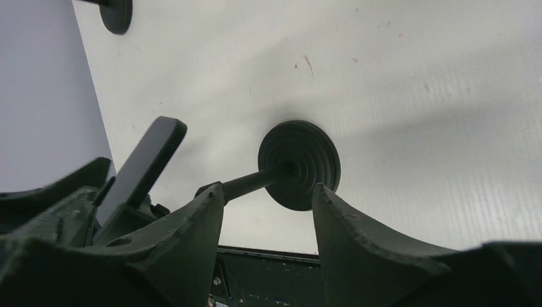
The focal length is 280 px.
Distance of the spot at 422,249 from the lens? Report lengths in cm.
The spot at 422,249 sits about 6.2 centimetres away.
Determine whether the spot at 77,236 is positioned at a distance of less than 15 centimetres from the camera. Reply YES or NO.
NO
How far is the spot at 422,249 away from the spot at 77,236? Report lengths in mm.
Roughly 268 millimetres in a straight line.
